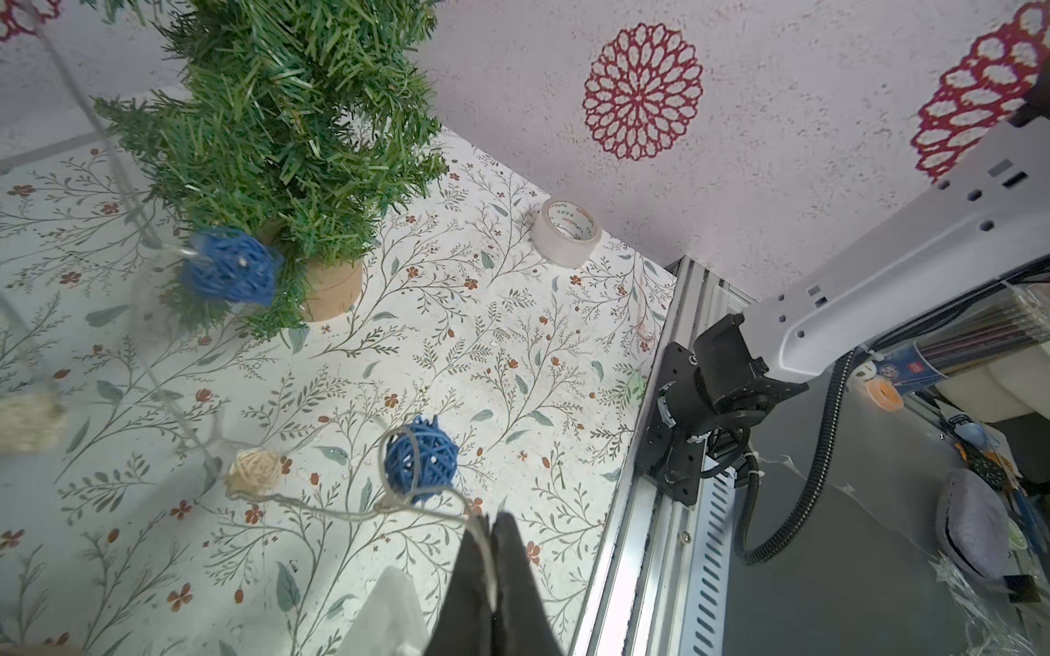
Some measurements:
To grasp the tape roll at (566,249), the gripper must open about 9 centimetres.
In this image, the depth of the tape roll at (566,249) is roughly 52 centimetres.
